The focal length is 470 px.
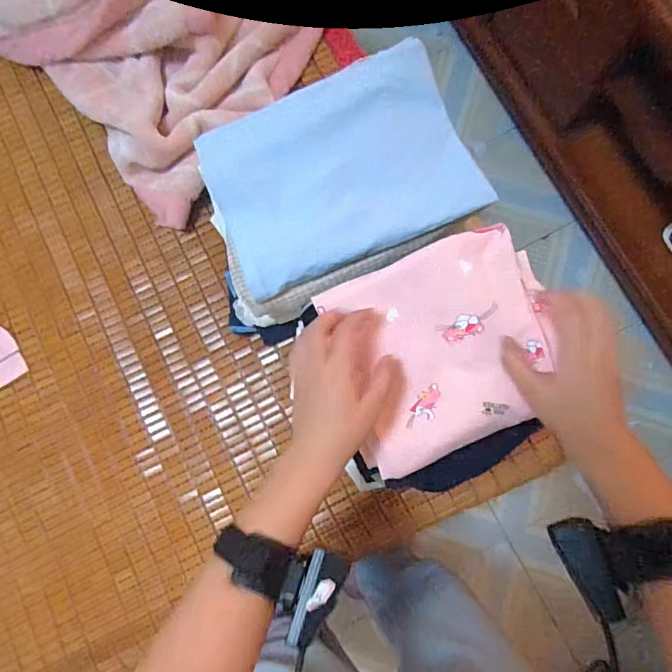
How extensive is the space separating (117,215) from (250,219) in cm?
33.1

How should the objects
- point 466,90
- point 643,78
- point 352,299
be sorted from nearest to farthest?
point 352,299 → point 643,78 → point 466,90

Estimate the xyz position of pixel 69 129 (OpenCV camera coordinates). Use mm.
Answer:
(-454, -351, 802)

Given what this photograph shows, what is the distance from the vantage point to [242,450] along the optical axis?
696mm

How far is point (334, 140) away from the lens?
60.5 centimetres

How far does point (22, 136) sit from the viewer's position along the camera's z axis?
80.7cm

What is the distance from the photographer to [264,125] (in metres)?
0.592

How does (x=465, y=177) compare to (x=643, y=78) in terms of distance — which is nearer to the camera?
(x=465, y=177)

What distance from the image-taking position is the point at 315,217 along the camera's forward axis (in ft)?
1.887

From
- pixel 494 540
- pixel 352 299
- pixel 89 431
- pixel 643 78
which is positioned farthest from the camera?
pixel 494 540

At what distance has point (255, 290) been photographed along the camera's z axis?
565 millimetres

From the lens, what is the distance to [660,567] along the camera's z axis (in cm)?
33.0

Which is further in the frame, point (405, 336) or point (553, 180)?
point (553, 180)

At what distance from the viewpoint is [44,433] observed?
28.18 inches

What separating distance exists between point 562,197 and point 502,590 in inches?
39.07

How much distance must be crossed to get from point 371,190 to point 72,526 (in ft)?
2.110

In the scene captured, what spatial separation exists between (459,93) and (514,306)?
1.160 m

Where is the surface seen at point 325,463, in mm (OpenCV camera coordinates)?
(-8, 101, 374)

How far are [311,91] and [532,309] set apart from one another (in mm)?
391

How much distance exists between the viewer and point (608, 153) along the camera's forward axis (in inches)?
43.14

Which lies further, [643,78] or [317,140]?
[643,78]

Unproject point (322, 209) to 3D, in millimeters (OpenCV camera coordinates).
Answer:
(-16, -156, 580)

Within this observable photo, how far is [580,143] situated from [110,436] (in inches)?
46.87
